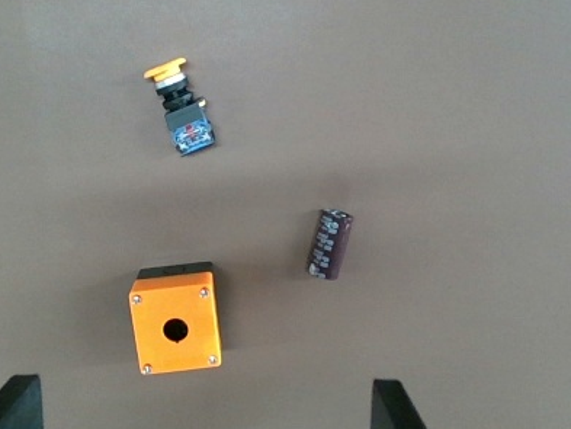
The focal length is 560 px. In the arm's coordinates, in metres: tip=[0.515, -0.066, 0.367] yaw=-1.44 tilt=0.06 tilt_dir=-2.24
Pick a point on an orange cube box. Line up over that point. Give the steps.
Orange cube box: at (175, 322)
Spot straight below the gripper: (217, 191)
Error right in the image ≈ -0.040 m
Error up in the image ≈ -0.109 m
Image right, in the arm's axes = (cos(yaw), sin(yaw)) = (cos(-1.44), sin(-1.44)) = (0.130, -0.991)
Image up, in the arm's axes = (-sin(yaw), cos(yaw)) = (0.991, 0.130)
Move = error right × image right + error up × image up = -0.040 × (0.130, -0.991) + (-0.109) × (0.991, 0.130) = (-0.113, 0.025) m
Target = tip + move = (0.515, -0.066) + (-0.113, 0.025) = (0.402, -0.041) m
Distance to move = √((-0.113)² + 0.025²) = 0.116 m
Already lined up (within 0.02 m)? 0.116 ≥ 0.02, so no
